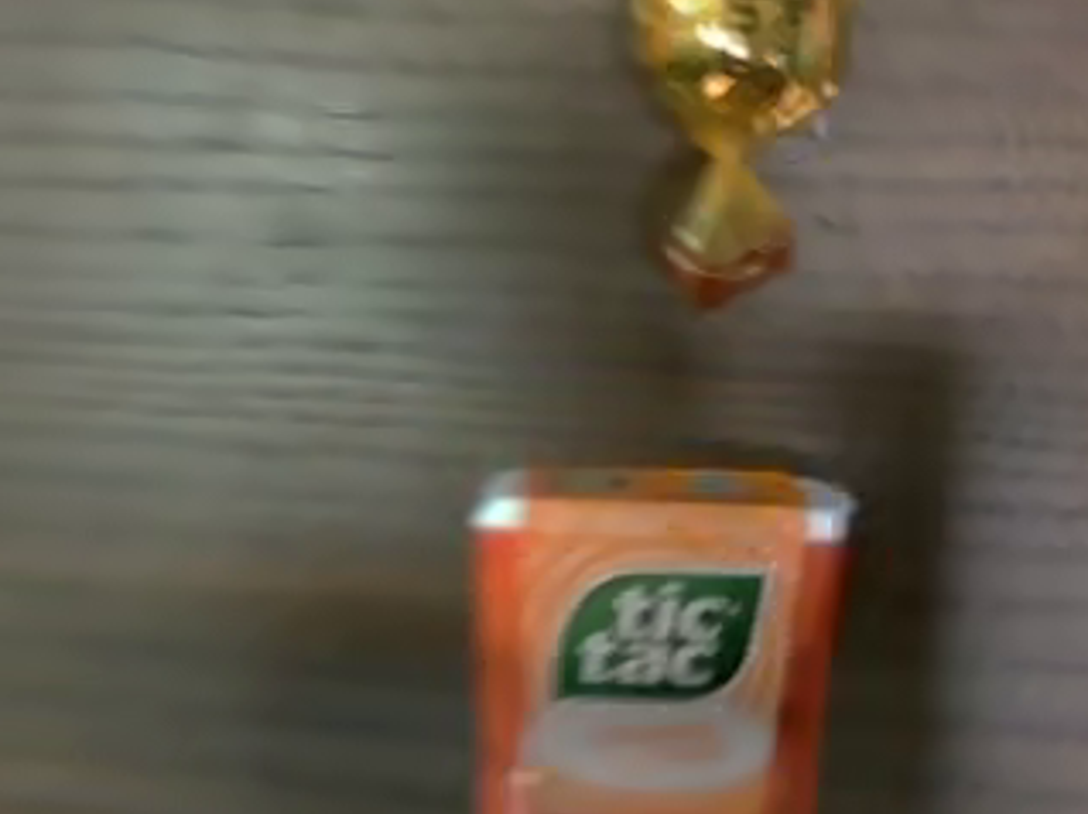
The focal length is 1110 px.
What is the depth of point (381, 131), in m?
0.116
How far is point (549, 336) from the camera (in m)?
0.121
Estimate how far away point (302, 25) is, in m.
0.114
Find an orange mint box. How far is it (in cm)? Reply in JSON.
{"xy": [655, 743], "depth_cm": 11.1}
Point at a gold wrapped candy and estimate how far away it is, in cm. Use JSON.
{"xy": [737, 63], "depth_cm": 10.3}
